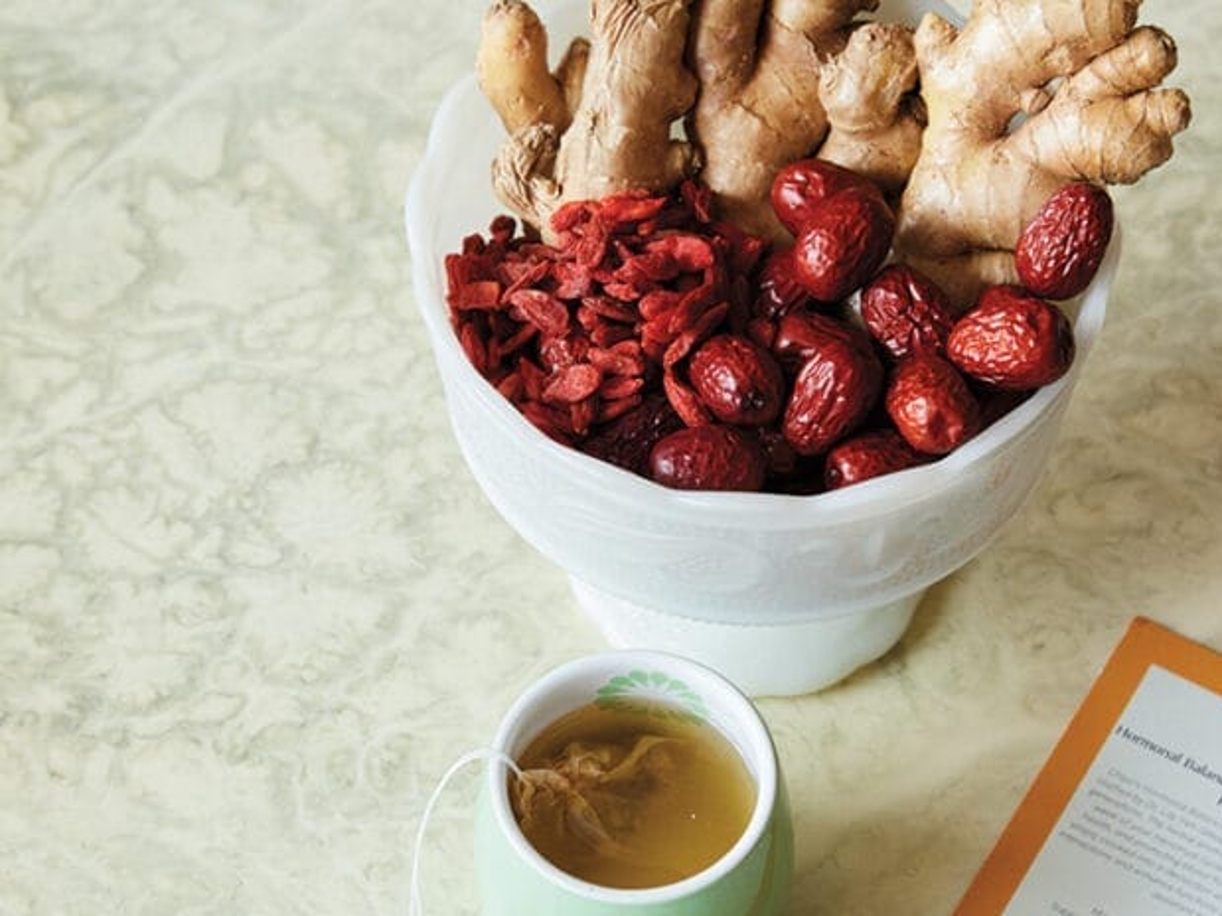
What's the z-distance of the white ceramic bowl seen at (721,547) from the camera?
Estimated at 80.7 centimeters.
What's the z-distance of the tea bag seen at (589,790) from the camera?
Estimated at 80.4 centimeters.
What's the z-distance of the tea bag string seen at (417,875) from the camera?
Estimated at 85.7 centimeters.
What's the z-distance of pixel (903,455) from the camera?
Estimated at 81.4 centimeters.
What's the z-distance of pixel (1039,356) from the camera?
Estimated at 80.1 centimeters.
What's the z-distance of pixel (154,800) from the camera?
Estimated at 87.5 centimeters.
